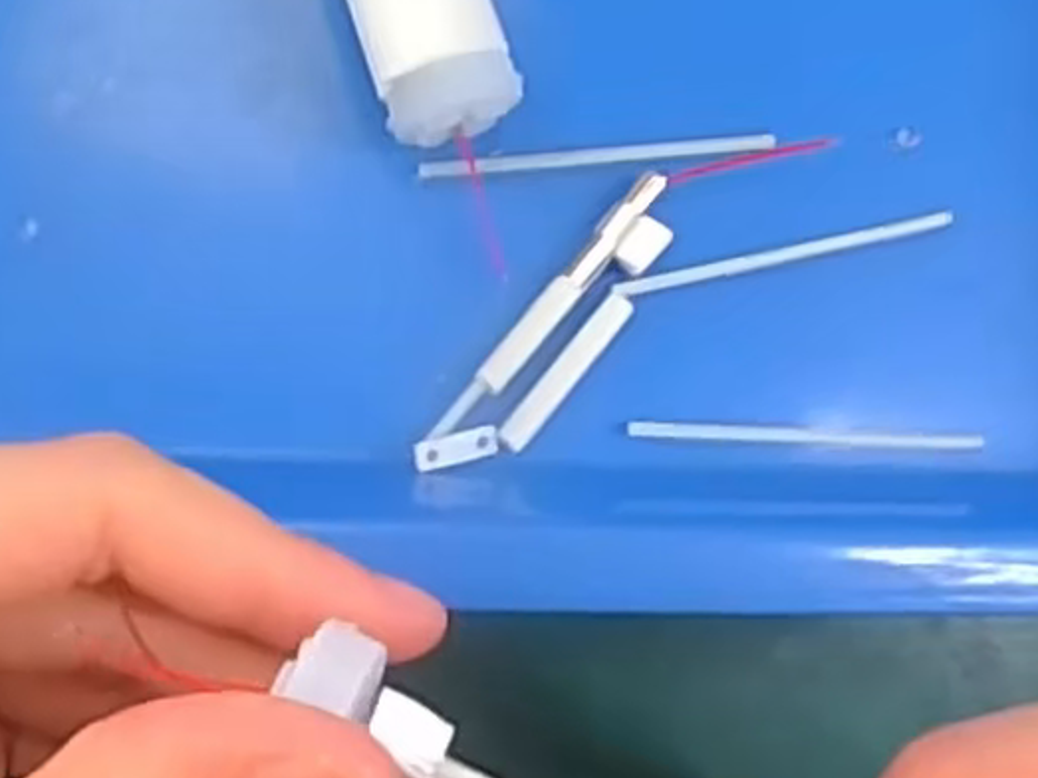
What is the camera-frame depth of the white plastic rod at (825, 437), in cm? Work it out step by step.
Edge pixels: (625, 430), (983, 446)
Physical span across the line of sight: about 5.9 cm
Apparent span = sqrt((983 - 625)^2 + (446 - 430)^2) = 358 px
Focal length: about 1380 px
Depth = focal length * physical span / apparent span = 1380 * 5.9 / 358 = 22.7 cm
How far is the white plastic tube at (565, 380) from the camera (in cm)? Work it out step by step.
Edge pixels: (630, 292), (501, 450)
Physical span across the line of sight: about 3.3 cm
Apparent span = sqrt((630 - 501)^2 + (450 - 292)^2) = 204 px
Depth = focal length * physical span / apparent span = 1380 * 3.3 / 204 = 22.3 cm
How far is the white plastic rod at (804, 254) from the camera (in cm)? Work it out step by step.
Edge pixels: (614, 292), (954, 220)
Physical span across the line of sight: about 5.8 cm
Apparent span = sqrt((954 - 614)^2 + (292 - 220)^2) = 348 px
Depth = focal length * physical span / apparent span = 1380 * 5.8 / 348 = 23.0 cm
